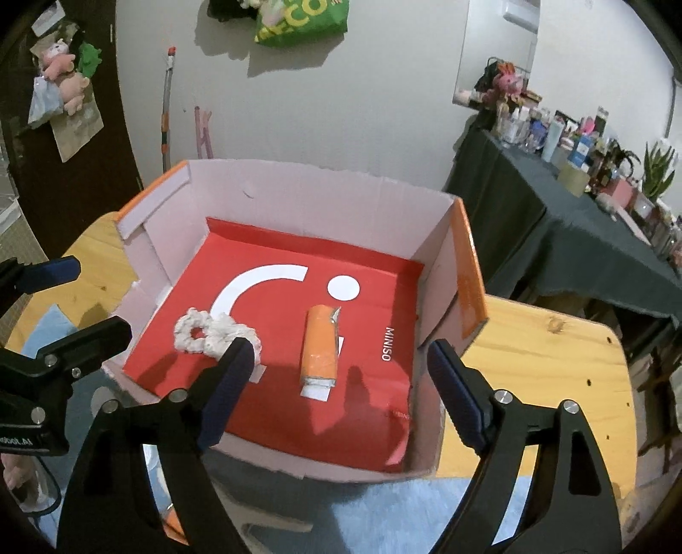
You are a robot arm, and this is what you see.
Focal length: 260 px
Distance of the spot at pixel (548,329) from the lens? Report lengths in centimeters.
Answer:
Approximately 24.9 centimeters.
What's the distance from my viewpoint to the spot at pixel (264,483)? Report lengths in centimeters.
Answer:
Roughly 13.5 centimeters from the viewpoint.
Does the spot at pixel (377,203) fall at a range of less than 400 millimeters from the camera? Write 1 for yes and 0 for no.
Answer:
1
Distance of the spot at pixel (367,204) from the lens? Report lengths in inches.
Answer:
It's 9.2 inches away.
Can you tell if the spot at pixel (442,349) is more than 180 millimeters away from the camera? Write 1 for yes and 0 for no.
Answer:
0
